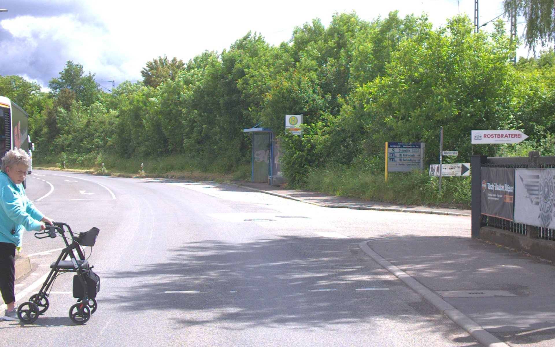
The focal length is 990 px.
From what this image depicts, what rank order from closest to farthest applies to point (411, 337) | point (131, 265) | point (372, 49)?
point (411, 337)
point (131, 265)
point (372, 49)

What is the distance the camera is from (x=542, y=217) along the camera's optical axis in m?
13.9

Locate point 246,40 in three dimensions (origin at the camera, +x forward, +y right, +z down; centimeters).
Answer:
(6513, -192, -849)

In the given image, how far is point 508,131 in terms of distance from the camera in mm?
33359

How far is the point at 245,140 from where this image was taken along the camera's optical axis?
61.5 meters

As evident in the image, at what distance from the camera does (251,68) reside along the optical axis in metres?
60.7

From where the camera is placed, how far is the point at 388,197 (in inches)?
1389

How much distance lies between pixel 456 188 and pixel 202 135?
39884mm

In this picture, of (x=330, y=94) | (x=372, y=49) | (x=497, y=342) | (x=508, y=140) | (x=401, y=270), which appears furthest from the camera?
(x=330, y=94)

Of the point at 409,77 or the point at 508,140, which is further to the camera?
the point at 409,77

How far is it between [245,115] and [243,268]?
48688 mm

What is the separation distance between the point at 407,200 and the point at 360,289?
23422 mm

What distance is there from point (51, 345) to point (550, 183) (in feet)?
26.6

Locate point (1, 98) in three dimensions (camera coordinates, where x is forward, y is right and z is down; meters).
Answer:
(23.66, -6.55, -1.69)

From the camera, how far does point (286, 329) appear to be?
343 inches

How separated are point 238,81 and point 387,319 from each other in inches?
2069

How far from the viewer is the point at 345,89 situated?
47.1 metres

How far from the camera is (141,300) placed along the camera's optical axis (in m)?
10.3

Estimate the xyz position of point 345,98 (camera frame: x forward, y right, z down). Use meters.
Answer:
(47.14, 3.33, -3.38)

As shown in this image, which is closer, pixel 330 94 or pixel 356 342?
pixel 356 342

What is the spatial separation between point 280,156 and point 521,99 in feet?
47.9

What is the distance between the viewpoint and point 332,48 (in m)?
49.1

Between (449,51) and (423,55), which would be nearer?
(449,51)
